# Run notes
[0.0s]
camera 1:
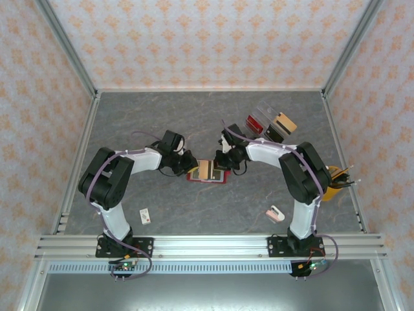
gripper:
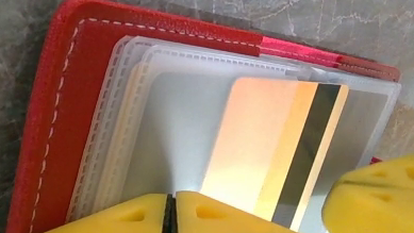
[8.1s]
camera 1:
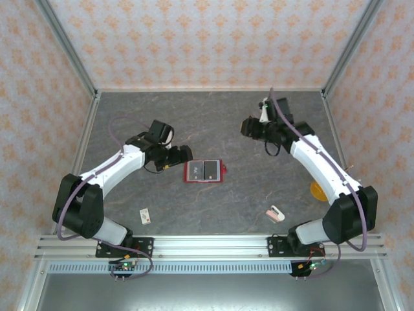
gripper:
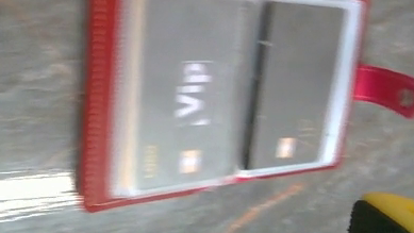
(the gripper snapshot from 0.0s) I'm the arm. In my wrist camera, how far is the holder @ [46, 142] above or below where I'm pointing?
You need 1 in up.
